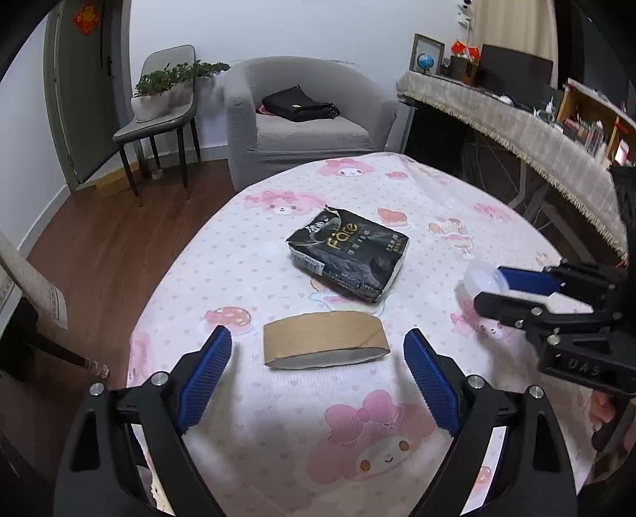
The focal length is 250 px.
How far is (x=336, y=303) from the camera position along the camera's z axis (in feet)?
0.51

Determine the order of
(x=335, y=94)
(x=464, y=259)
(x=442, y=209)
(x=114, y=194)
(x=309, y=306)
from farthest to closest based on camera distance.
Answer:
(x=114, y=194)
(x=335, y=94)
(x=442, y=209)
(x=464, y=259)
(x=309, y=306)

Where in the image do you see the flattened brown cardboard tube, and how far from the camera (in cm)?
(325,344), 10.7 cm

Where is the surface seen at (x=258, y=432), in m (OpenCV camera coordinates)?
(-0.029, 0.085, 0.098)

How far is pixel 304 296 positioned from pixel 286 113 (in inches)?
41.94

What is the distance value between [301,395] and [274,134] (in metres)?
0.92

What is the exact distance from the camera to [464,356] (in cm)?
13.4

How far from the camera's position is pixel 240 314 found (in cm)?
14.4

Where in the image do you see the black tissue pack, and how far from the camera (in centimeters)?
(348, 254), 15.4 centimeters

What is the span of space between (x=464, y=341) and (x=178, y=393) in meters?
0.17

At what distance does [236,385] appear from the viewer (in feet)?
0.37

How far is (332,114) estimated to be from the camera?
1.02m

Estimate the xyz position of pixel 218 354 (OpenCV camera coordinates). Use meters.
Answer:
(-0.044, 0.041, 0.098)

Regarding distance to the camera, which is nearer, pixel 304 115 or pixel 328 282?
pixel 328 282

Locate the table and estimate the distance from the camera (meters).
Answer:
(437, 191), 0.281 meters

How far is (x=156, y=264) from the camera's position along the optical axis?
81.3 centimetres

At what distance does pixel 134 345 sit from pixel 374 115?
1081 millimetres

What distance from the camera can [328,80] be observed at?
1022 mm

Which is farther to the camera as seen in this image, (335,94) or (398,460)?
(335,94)

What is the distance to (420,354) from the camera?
93 millimetres
